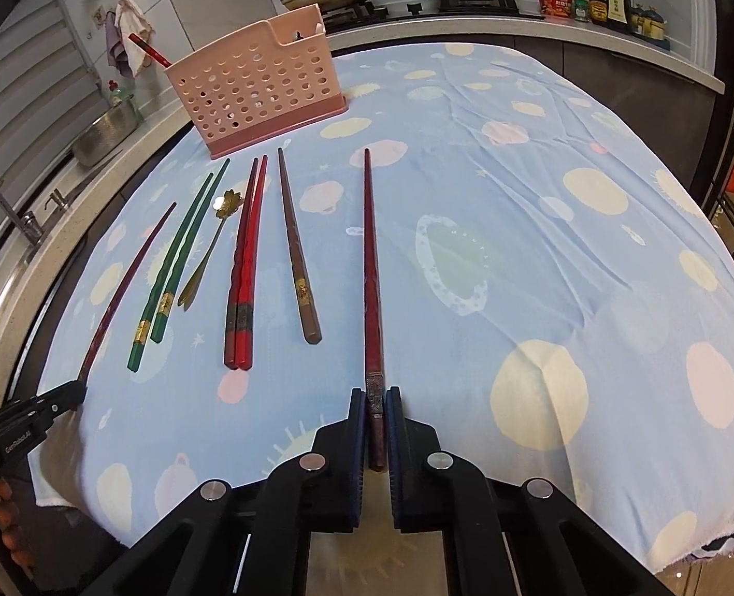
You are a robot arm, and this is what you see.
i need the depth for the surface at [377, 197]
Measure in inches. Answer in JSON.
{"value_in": 8.3}
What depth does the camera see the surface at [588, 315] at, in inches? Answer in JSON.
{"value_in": 5.0}
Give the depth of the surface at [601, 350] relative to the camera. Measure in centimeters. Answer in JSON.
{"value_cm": 11.5}
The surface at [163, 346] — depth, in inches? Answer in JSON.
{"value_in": 7.1}
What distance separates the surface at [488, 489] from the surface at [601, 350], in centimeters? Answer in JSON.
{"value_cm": 10.1}
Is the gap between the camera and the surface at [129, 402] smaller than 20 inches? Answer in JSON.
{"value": true}
